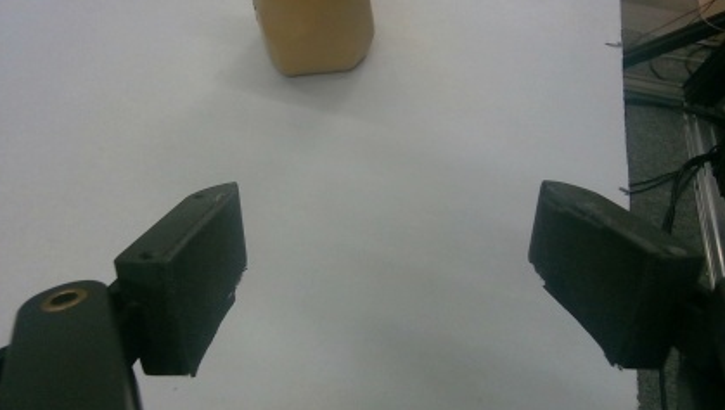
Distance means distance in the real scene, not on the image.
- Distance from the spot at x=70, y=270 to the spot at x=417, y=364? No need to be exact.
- ~16 centimeters.
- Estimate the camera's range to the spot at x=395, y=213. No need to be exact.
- ~19 centimeters.
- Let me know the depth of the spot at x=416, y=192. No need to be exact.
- ~19 centimeters.
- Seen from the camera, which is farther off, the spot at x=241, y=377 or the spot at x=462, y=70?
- The spot at x=462, y=70.
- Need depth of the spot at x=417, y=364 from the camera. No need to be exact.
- ~15 centimeters.
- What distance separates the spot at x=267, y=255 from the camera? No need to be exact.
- ~17 centimeters.
